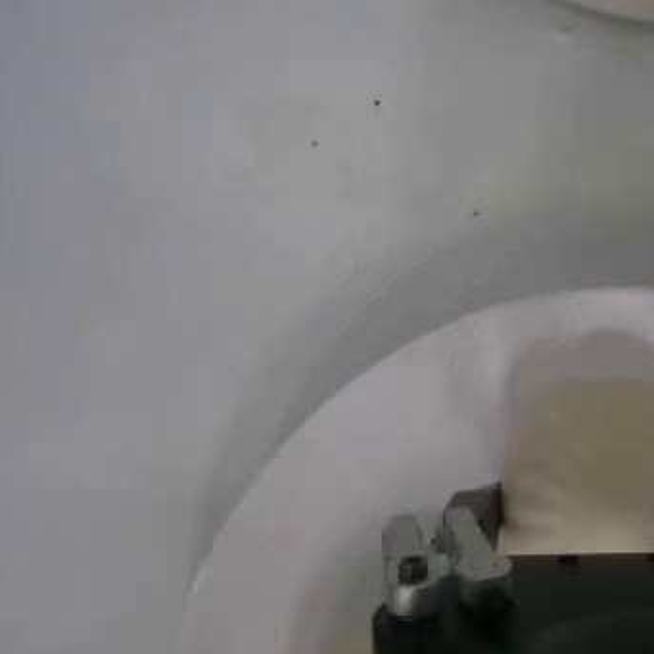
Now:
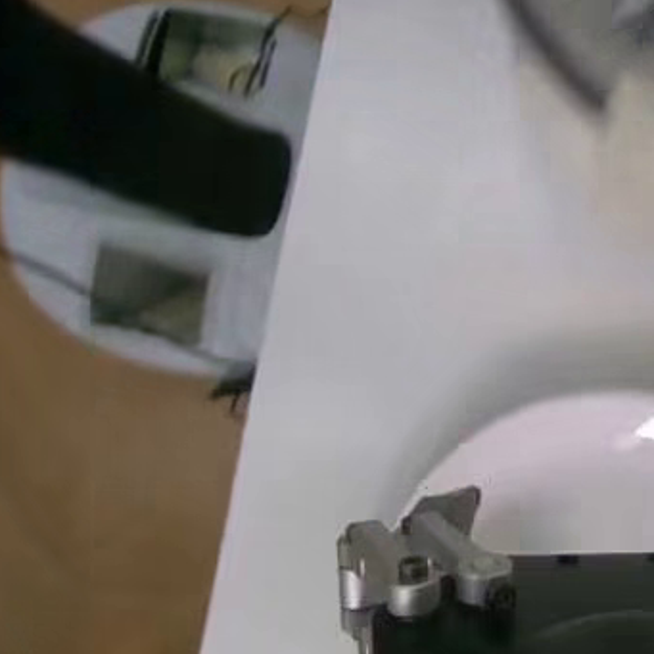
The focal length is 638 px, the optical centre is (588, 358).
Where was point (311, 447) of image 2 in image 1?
[64, 443]
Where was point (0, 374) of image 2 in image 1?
out of view
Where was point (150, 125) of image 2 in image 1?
out of view
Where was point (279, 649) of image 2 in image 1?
out of view
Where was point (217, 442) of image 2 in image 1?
hidden
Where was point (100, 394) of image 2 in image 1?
out of view
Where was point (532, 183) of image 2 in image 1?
out of view
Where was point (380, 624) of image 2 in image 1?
on the gripper
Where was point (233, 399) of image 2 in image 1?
hidden
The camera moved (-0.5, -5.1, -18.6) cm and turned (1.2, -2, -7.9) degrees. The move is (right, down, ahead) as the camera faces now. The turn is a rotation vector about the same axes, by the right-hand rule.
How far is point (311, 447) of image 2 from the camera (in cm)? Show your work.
In image 1: (64, 443)
Lens distortion: small
With the camera's turn undone = (64, 443) rotated by (-1.2, 2, 7.9) degrees = (92, 385)
Parallax in x = 92 − 311 = -219 px
Pixels from centre = 92 − 588 = -496 px
Depth = (focal length × move right − pixels from centre × move ahead) ÷ parallax = (638 × (-0.5) − (-496) × (-18.6)) ÷ (-219) = (-319 − 9225.6) ÷ (-219) = -9544.6 ÷ (-219) = 43.6 cm
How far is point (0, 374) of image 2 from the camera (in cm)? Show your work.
In image 1: out of view, so can't triangulate
Estimated depth ≈ 114.5 cm
